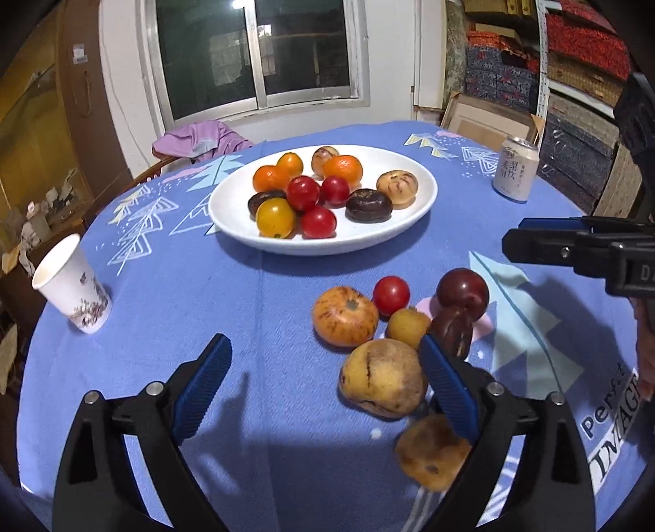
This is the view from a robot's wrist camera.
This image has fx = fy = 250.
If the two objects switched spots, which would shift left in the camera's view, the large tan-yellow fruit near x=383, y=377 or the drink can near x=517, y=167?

the drink can

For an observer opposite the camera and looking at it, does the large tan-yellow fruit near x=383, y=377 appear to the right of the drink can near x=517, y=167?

yes

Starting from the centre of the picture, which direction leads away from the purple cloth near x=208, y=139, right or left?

right

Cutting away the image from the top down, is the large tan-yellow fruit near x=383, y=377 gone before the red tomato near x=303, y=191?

no

